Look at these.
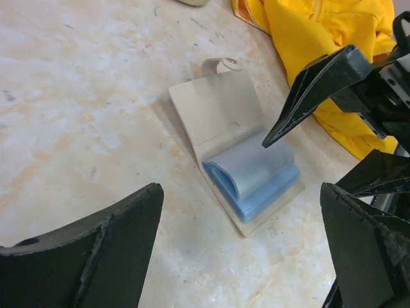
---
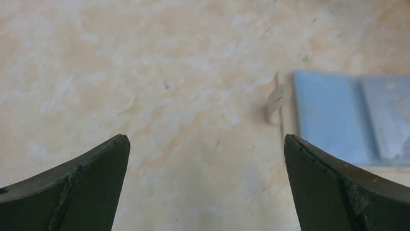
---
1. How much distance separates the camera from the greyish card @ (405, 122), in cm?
approx. 25.3 cm
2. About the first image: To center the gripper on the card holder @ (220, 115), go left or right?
left
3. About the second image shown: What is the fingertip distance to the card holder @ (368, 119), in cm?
approx. 18.9 cm
